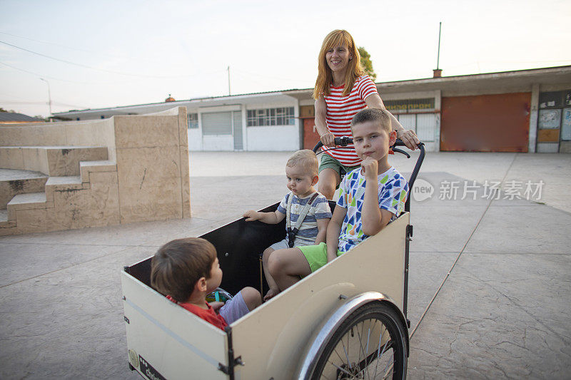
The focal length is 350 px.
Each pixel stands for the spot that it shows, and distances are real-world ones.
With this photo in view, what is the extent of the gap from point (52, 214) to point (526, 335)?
474 cm

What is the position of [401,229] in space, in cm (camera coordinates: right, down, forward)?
(55, 19, 168)

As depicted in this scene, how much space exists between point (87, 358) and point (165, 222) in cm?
287

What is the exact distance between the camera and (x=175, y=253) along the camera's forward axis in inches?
47.5

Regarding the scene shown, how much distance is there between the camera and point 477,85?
1677 centimetres

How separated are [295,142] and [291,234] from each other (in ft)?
65.8

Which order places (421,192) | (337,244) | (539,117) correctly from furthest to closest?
(539,117) → (421,192) → (337,244)

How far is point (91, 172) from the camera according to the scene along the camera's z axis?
171 inches

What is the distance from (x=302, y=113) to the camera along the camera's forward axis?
70.4 ft

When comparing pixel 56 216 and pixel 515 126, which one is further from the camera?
pixel 515 126

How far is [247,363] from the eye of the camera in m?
1.00

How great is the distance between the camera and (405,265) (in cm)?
175

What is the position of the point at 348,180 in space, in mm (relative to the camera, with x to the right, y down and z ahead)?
(339, -50, 1896)

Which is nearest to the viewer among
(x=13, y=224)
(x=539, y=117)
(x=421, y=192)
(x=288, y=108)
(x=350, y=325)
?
(x=350, y=325)

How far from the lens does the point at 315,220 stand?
6.89ft

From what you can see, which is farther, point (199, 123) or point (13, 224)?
point (199, 123)

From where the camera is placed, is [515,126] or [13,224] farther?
[515,126]

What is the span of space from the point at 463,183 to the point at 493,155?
32.2 ft

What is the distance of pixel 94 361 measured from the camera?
6.07ft

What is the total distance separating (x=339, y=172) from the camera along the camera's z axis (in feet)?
8.18

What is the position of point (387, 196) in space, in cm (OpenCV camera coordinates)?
(47, 3, 163)

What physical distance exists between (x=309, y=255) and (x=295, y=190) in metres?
0.46

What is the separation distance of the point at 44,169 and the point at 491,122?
18.1m
